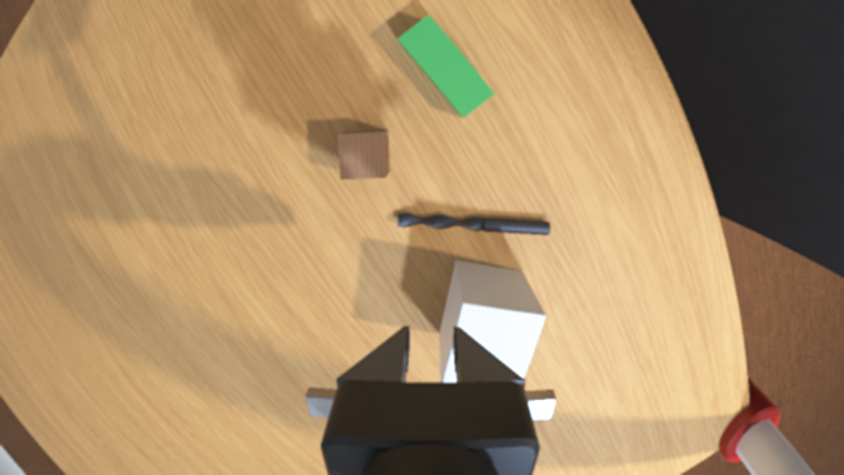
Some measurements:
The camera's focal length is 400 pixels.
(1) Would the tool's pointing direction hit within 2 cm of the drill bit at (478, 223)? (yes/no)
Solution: No.
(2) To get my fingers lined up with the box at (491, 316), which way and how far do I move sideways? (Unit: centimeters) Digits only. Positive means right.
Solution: 3.4
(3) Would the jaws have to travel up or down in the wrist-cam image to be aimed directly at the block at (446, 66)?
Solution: up
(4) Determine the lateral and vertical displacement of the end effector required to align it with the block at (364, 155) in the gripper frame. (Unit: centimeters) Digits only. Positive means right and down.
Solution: [-4.1, -6.9]
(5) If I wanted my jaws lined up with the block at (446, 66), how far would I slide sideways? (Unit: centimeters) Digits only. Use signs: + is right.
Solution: 0.8
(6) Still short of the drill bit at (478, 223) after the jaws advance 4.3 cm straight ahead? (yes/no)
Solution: Yes.
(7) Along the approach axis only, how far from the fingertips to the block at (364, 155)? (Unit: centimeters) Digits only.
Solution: 8.4
